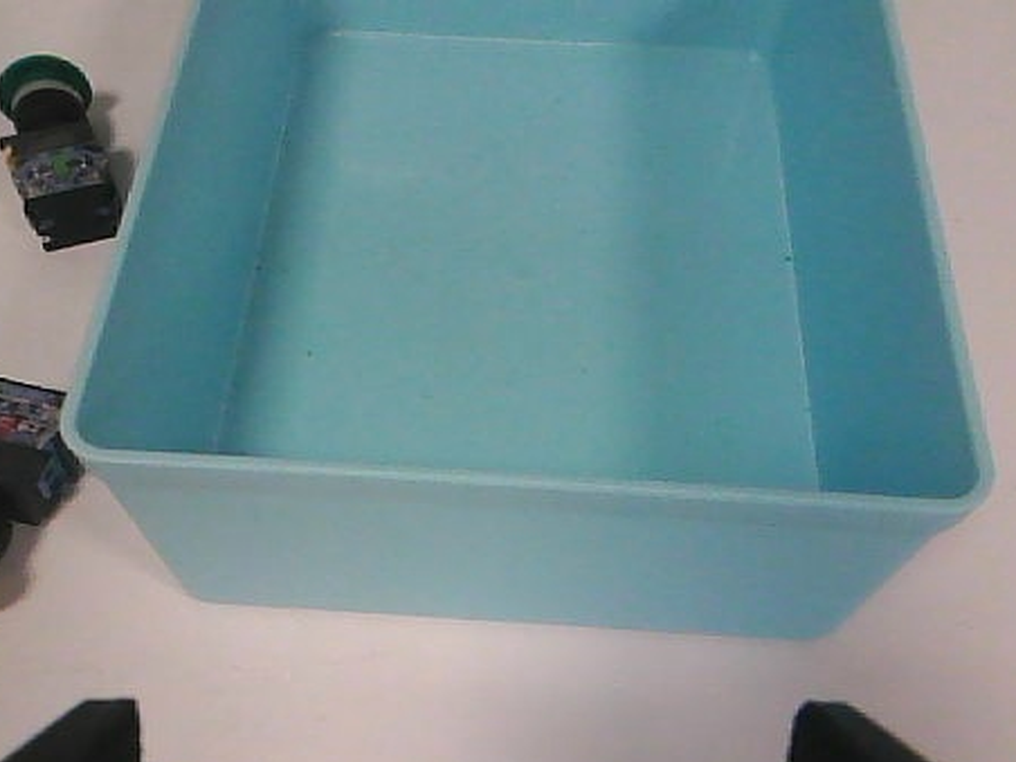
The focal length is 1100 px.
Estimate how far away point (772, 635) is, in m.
0.363
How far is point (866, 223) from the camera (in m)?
0.370
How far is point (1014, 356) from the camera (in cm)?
43.3
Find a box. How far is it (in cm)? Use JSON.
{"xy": [518, 309], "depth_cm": 43.5}
